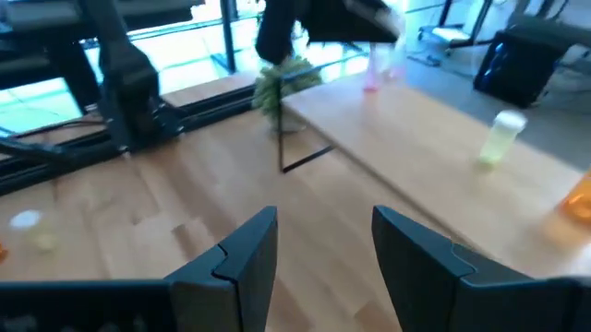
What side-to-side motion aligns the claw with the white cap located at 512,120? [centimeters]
Right by 20.5 cm

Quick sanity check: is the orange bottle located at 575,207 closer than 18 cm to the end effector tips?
No

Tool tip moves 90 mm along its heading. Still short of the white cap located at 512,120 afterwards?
Yes

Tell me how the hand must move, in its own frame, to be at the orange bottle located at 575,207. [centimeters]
Right by 25.3 cm, down by 8.1 cm, forward by 15.9 cm

